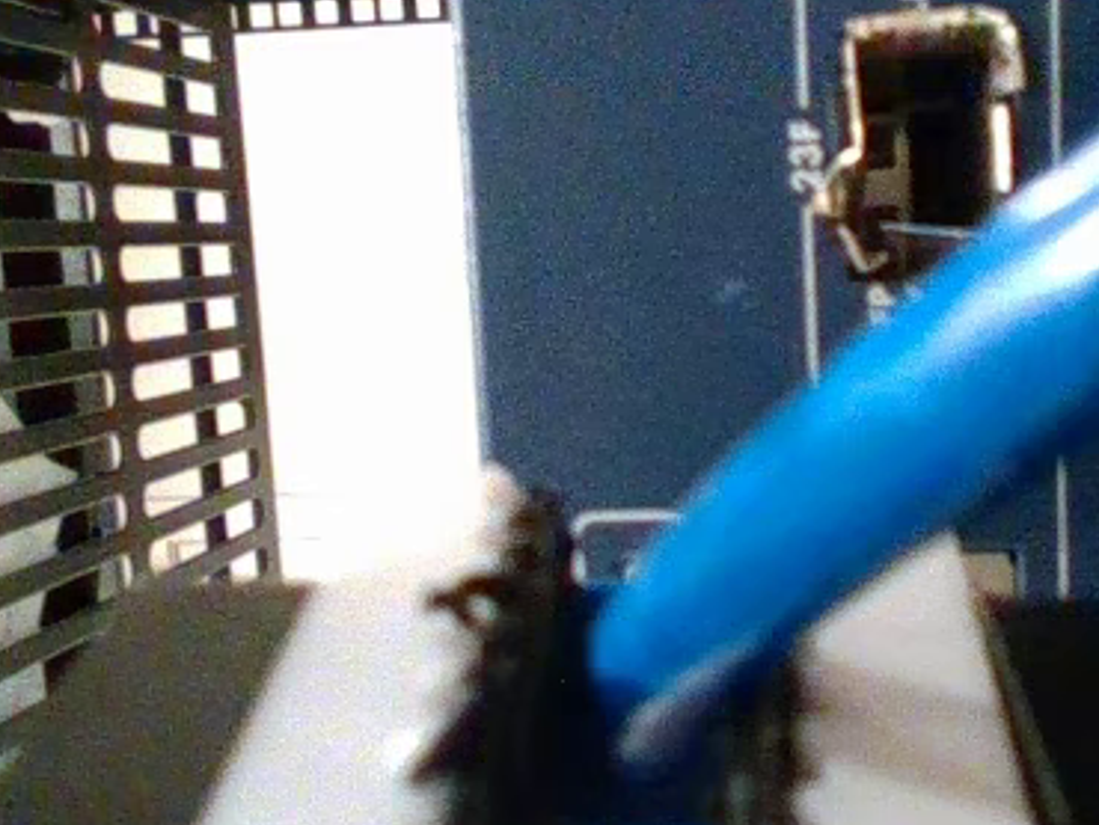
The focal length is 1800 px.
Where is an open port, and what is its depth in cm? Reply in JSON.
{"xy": [922, 111], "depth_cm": 12.0}
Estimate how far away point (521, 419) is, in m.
0.125
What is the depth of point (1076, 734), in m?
0.080
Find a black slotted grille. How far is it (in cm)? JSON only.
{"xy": [57, 292], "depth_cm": 40.7}
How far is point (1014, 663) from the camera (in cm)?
8.6
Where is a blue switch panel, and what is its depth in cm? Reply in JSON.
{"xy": [651, 203], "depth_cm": 12.2}
